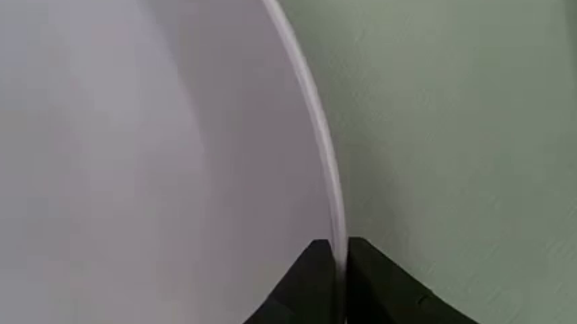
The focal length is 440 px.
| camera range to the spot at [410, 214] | 14 centimetres |
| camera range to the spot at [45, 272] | 15 centimetres |
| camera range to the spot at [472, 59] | 12 centimetres |
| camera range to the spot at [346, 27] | 13 centimetres |
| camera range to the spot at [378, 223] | 14 centimetres |
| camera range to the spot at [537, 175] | 12 centimetres |
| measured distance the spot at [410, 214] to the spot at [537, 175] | 4 centimetres |
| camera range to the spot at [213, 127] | 13 centimetres |
